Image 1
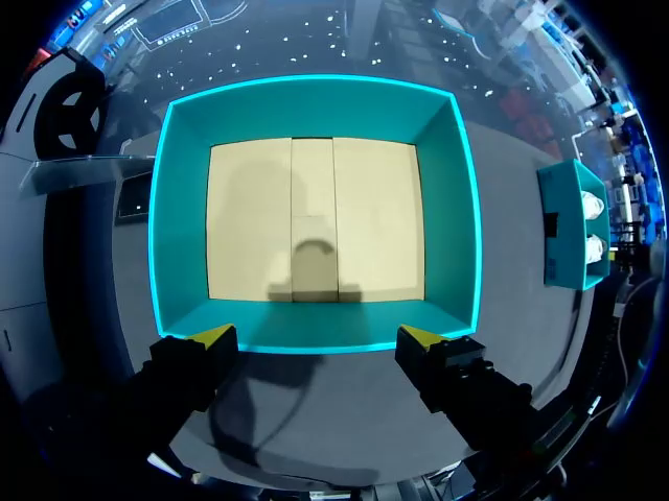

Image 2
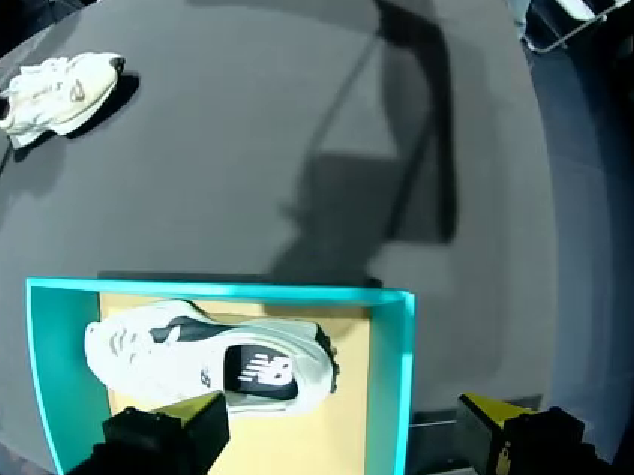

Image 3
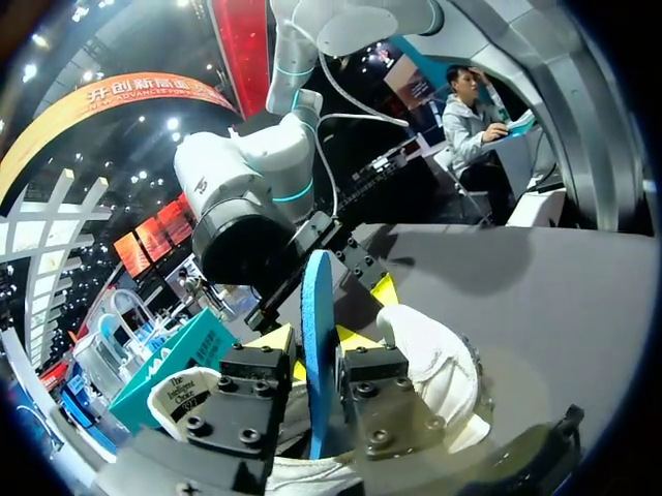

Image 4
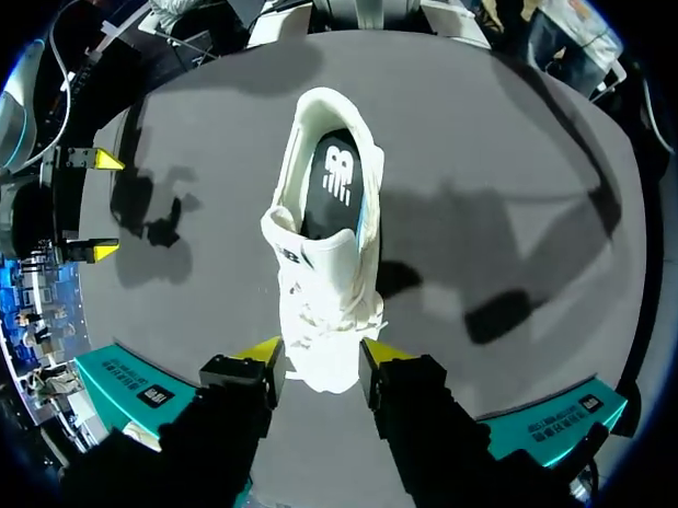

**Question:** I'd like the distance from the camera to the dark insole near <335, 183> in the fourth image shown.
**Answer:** It's about 22.2 centimeters away.

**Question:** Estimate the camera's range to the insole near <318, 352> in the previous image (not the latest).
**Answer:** The depth is 9.0 centimeters.

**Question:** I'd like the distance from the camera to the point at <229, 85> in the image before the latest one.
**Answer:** About 384.5 centimeters.

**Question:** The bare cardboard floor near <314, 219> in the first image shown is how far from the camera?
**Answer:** 33.0 centimeters from the camera.

